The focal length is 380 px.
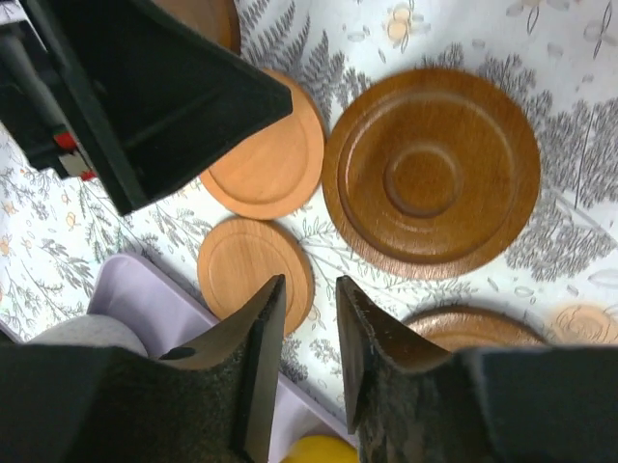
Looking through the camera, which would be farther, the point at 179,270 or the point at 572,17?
the point at 179,270

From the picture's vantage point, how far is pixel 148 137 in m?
0.124

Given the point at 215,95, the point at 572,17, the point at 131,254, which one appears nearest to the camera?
the point at 215,95

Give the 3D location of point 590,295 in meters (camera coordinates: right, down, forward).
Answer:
(0.139, 0.030, 0.187)

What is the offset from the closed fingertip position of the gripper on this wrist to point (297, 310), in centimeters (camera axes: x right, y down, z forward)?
(-0.9, 3.0, 9.9)

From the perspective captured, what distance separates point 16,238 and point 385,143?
376 mm

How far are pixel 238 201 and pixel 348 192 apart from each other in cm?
7.3

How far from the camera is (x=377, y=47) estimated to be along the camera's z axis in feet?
0.653

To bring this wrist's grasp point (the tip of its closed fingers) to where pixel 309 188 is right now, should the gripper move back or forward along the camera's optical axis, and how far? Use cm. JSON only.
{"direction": "forward", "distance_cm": 7.5}

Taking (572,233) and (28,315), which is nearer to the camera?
(572,233)

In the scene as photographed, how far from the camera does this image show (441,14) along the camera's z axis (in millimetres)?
184

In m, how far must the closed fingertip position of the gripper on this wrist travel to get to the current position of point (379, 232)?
0.077

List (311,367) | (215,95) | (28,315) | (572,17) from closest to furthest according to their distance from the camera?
(215,95), (572,17), (311,367), (28,315)

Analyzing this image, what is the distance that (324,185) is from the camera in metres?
0.218

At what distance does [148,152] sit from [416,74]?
0.131m

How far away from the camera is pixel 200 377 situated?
0.144 feet

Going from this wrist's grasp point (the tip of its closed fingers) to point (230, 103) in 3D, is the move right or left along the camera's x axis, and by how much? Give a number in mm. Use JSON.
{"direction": "left", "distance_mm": 31}

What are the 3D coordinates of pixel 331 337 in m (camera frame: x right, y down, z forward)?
(0.013, 0.068, 0.253)

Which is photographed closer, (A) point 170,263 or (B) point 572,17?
(B) point 572,17

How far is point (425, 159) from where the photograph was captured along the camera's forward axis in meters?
0.195

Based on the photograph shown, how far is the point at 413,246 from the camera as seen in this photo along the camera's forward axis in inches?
8.15

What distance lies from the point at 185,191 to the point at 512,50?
0.216 metres

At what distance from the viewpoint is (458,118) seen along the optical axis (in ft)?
0.598

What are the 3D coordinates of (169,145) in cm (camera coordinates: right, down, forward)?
(-5.1, -3.3, 13.5)

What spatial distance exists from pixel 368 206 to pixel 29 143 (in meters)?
0.154

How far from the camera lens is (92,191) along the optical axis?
1.020 feet

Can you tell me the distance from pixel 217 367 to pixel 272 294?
6.1 cm
